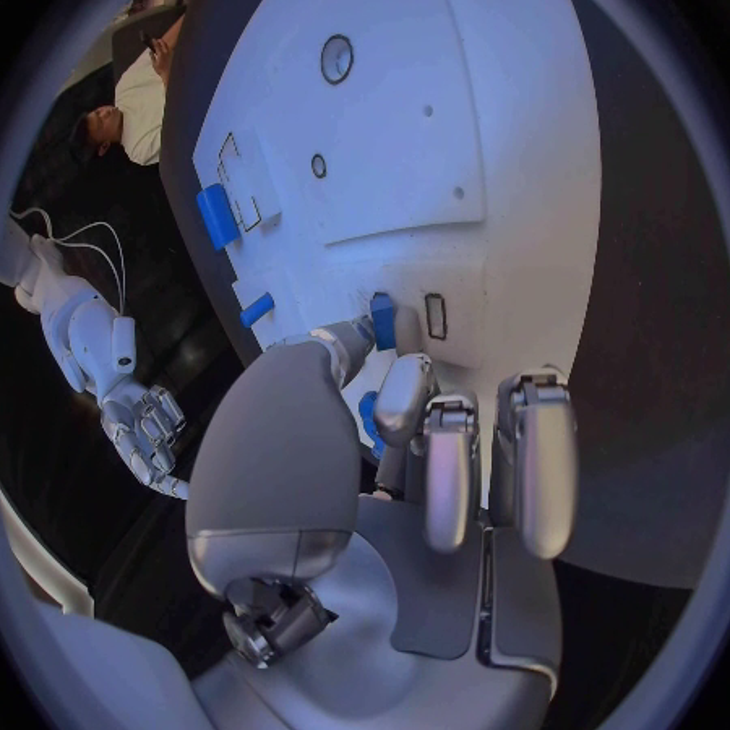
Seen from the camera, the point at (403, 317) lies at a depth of 128 mm.
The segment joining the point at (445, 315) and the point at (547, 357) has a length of 62 mm.
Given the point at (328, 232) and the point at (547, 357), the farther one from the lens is the point at (328, 232).
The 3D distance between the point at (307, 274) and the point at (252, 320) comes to 76 mm.
